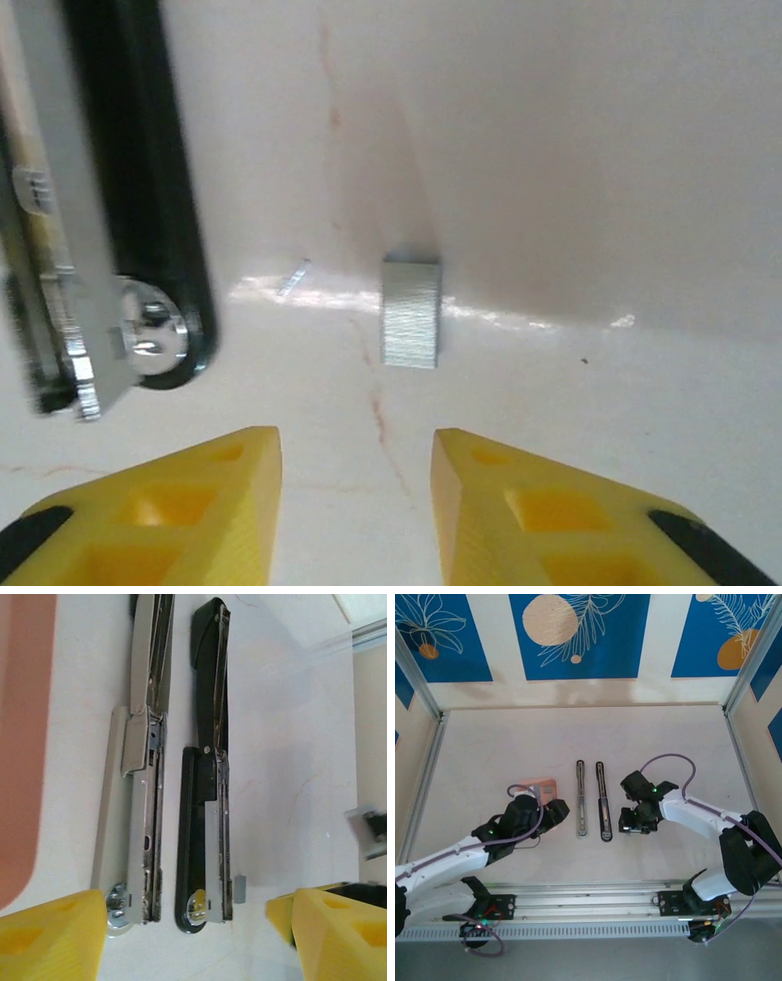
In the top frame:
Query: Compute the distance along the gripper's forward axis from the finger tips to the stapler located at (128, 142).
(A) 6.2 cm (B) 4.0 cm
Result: B
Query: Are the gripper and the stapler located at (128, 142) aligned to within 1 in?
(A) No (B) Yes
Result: A
